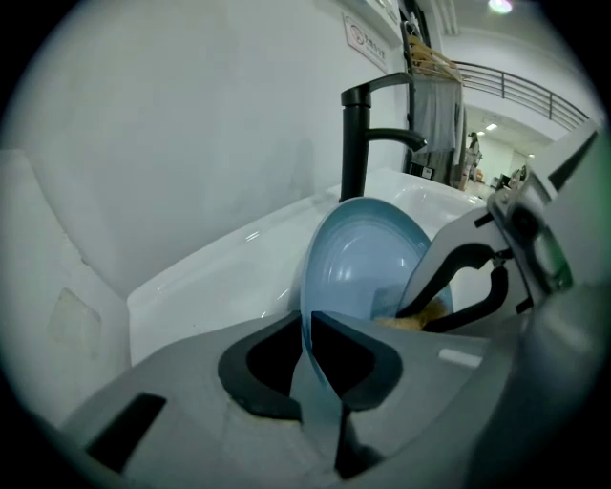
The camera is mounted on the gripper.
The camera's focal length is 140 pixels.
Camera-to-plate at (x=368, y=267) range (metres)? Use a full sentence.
In camera coordinates, the plate at (x=368, y=267) has a depth of 0.161 metres.
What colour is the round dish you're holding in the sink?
The dish is light blue.
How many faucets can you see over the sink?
Just one
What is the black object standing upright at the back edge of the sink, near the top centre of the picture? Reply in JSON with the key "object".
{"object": "faucet"}
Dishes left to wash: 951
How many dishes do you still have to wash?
951 dishes
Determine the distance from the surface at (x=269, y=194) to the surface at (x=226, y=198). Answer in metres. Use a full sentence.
The segment joining the surface at (x=269, y=194) and the surface at (x=226, y=198) has a length of 0.073 metres.
